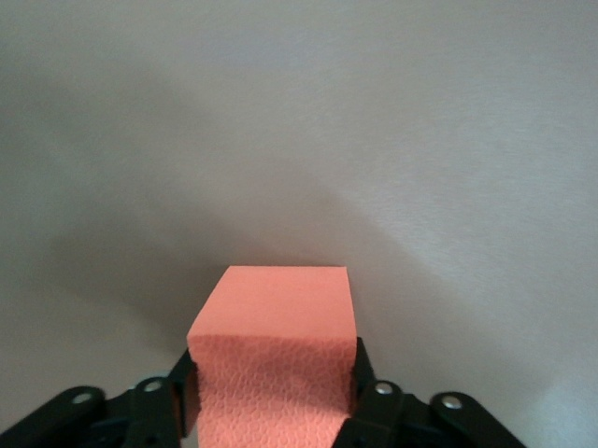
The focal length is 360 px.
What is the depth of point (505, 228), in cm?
17.9
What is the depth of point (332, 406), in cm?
13.3
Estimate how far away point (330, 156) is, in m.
0.172
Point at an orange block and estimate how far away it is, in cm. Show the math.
Position in the image: (273, 335)
Edge pixels: (192, 357), (354, 357)
Size in pixels = 354 - 192 = 162 px
Physical size ≈ 5.9 cm
Depth = focal length · physical size / size in pixels = 360 · 5.9 / 162 = 13.1 cm
